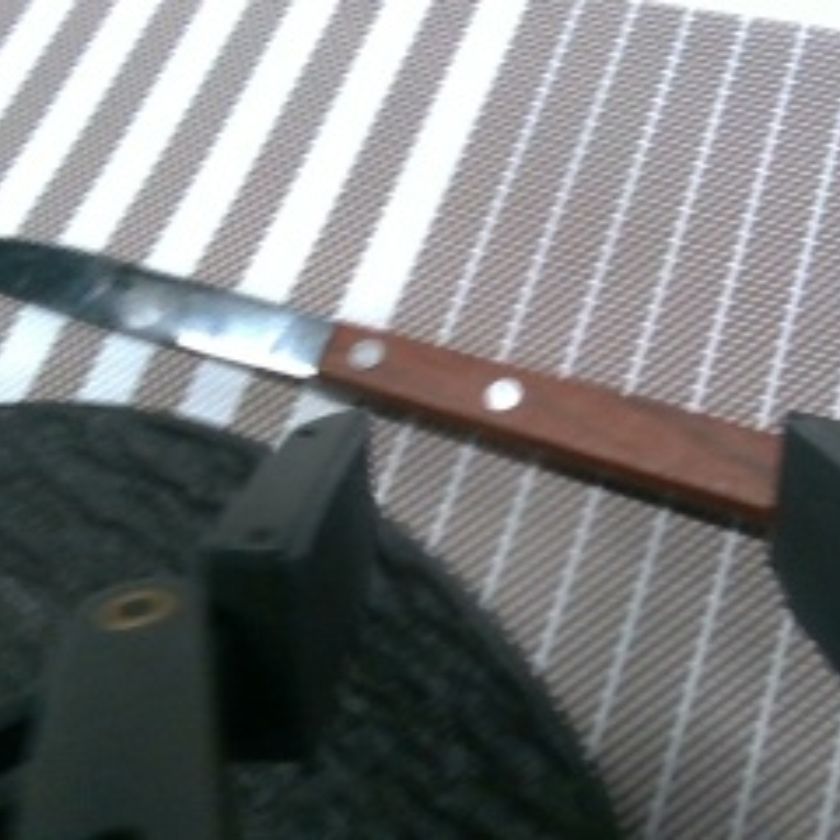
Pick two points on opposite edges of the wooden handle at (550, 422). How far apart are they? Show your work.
Physical size ≈ 1.3 cm
Edges: (542, 451), (563, 381)
Size in the image = √((563 - 542)² + (451 - 381)²) = 73 px
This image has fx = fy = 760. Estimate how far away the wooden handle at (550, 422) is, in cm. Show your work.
Depth = focal length × physical size / size in the image = 760 × 1.3 / 73 = 13.5 cm
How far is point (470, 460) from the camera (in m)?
0.14
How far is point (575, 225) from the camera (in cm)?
15.8
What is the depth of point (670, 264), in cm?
15.3
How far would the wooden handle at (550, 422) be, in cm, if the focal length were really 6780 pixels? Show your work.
Depth = focal length × physical size / size in the image = 6780 × 1.3 / 73 = 120.7 cm
